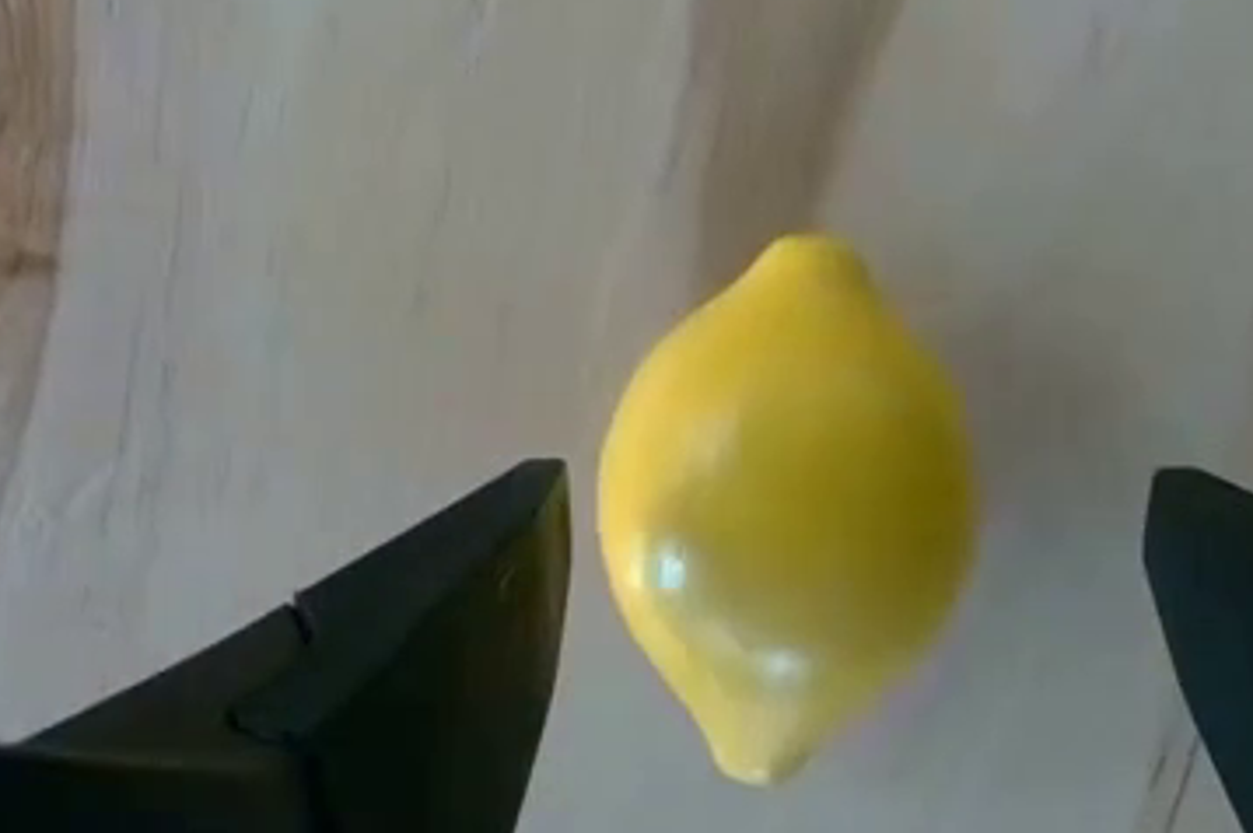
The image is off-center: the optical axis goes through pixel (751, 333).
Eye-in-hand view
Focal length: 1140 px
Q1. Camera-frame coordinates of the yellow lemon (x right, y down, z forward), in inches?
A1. (0.2, 0.7, 4.6)

